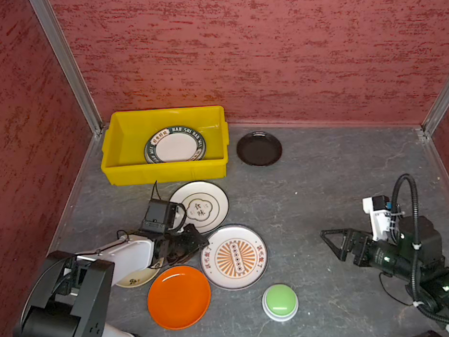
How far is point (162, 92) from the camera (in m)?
1.17
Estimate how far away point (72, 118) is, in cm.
113.7
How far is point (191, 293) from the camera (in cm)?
85.7
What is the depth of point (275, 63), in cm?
107.4
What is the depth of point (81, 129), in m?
1.20
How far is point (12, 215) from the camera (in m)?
0.83
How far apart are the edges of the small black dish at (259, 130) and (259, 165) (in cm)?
12.4
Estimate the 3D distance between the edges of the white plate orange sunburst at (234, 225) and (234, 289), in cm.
17.2
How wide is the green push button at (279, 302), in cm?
9.1
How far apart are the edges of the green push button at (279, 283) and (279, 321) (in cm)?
8.8
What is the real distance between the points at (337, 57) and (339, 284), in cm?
65.6
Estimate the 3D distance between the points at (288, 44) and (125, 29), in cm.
47.6
